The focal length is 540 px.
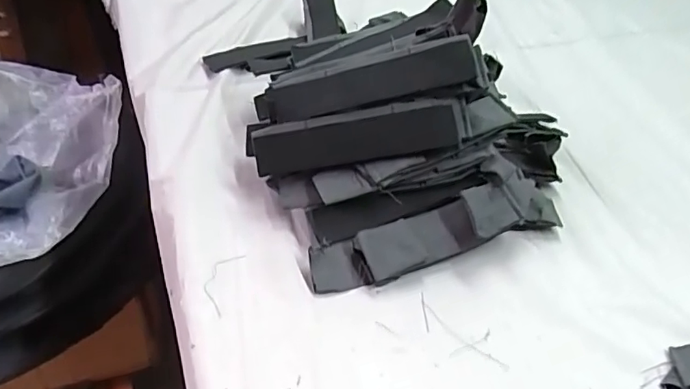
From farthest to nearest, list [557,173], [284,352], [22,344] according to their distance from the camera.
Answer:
[22,344] → [557,173] → [284,352]

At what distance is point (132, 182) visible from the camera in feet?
2.880

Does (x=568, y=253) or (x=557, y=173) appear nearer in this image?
(x=568, y=253)

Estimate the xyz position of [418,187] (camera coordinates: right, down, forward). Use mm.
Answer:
(68, -6, 501)

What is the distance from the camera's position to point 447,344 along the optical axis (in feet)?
1.398

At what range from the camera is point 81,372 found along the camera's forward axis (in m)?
0.950

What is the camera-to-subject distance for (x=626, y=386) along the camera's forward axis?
406 mm

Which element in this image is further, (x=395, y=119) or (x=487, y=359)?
(x=395, y=119)

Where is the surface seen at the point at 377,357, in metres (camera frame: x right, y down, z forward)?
(0.025, 0.124, 0.411)

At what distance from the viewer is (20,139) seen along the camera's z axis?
93.5 centimetres

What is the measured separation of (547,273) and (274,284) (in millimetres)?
247

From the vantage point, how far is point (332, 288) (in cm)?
45.6

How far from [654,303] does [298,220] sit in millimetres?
322

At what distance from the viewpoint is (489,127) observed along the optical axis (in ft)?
1.666

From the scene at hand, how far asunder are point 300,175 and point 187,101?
0.753 ft

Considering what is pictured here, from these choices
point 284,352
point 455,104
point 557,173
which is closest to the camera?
point 284,352

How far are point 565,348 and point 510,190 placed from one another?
14.9 cm

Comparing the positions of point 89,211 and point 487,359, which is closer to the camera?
point 487,359

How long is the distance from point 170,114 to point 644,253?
1.741ft

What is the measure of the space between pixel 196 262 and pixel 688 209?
1.728 feet

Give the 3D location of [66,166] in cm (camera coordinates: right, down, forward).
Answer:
(-46.4, -4.7, 89.9)

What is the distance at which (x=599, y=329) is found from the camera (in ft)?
1.473

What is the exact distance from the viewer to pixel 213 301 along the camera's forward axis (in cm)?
43.4
